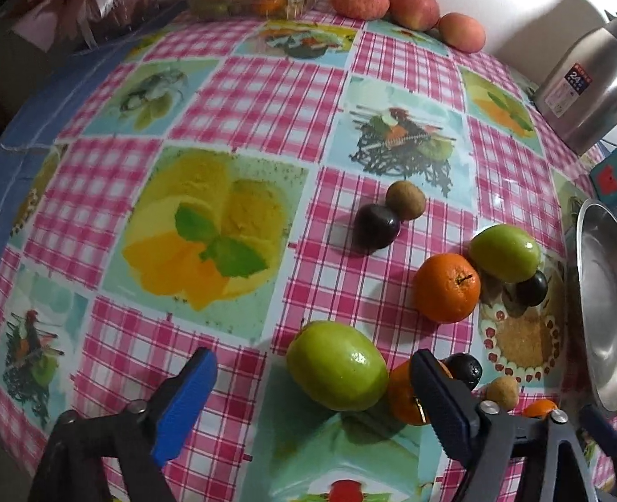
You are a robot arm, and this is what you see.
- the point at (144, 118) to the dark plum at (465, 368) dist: 11.8in
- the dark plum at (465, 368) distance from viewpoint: 4.7in
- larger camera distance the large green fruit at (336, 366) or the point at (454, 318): The point at (454, 318)
